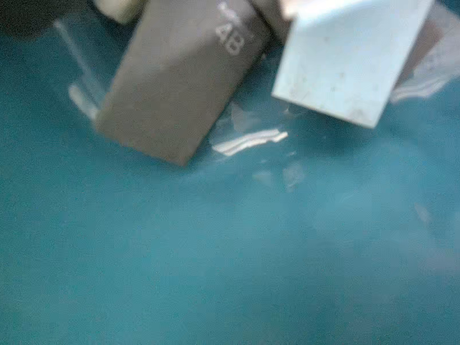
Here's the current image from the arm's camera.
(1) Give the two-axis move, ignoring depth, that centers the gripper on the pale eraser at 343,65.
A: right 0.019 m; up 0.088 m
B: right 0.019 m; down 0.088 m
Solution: A
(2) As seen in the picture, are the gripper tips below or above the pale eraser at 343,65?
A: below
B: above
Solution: A
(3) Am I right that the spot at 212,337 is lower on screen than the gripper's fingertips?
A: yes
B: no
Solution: A
